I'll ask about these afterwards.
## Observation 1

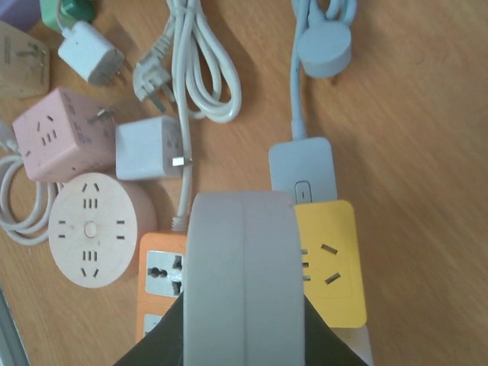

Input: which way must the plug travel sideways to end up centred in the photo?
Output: Right.
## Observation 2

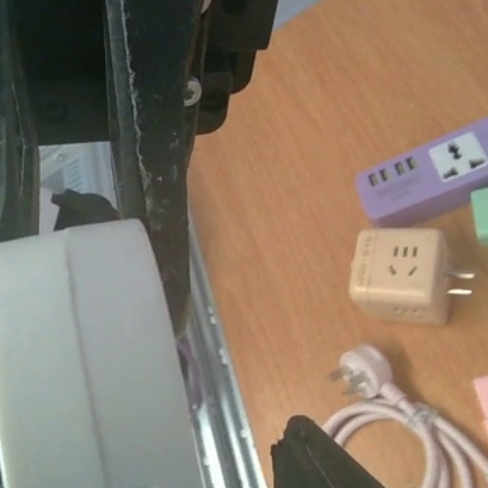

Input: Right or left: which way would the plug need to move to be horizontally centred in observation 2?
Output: Left.
